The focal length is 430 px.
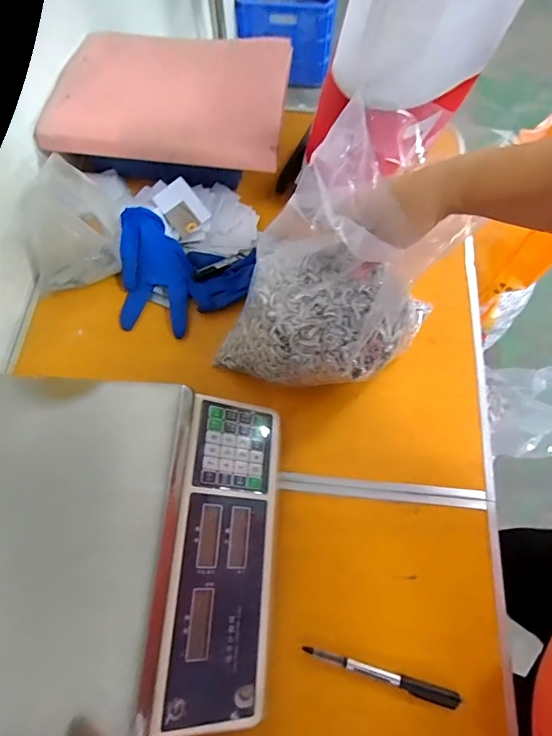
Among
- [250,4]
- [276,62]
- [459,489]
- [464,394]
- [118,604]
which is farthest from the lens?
[250,4]

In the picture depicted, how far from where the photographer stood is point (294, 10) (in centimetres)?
151.4

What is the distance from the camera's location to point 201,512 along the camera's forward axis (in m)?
0.409

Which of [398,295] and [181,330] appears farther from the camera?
[181,330]

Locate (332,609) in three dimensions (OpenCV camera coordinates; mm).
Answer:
(58, 249, 440)

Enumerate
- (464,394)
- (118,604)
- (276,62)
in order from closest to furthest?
(118,604) → (464,394) → (276,62)

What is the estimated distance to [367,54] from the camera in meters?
0.398

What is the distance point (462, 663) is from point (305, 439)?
0.268 metres

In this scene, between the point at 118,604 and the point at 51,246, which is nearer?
the point at 118,604

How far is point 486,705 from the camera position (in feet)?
1.323

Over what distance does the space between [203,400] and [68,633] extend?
0.742 ft

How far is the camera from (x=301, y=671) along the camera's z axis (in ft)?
1.396

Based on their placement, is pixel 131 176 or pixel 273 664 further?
pixel 131 176

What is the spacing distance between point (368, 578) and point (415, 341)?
0.288 meters

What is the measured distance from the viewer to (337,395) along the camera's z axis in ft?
1.767

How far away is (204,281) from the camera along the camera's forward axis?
0.583 m

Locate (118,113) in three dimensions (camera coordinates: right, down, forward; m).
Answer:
(-0.212, -0.343, 0.576)

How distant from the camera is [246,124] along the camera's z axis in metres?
0.581

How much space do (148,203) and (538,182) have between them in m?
0.488

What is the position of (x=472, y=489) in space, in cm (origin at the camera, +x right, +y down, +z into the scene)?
(22.1, 13.7, 48.0)

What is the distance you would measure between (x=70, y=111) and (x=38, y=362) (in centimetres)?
33.9

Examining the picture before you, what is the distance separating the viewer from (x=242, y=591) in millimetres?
411

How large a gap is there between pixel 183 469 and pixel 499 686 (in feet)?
1.206
